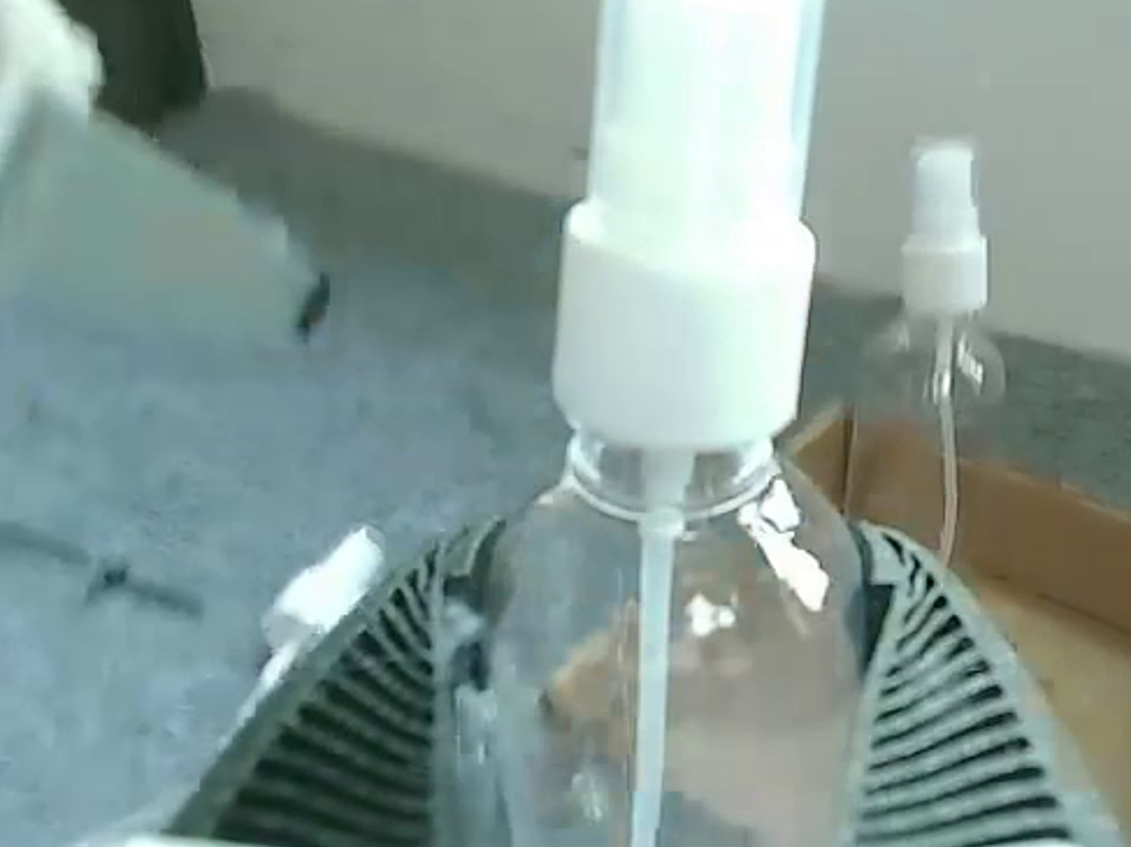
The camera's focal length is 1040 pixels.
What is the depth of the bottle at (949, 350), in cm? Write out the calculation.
Physical size ≈ 3.5 cm
Edges: (881, 333), (1002, 364)
Size in the image = √((1002 - 881)² + (364 - 333)²) = 125 px
Depth = focal length × physical size / size in the image = 1040 × 3.5 / 125 = 29.1 cm
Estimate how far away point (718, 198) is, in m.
0.085
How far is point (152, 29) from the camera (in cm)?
68.3
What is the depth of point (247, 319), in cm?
17.3
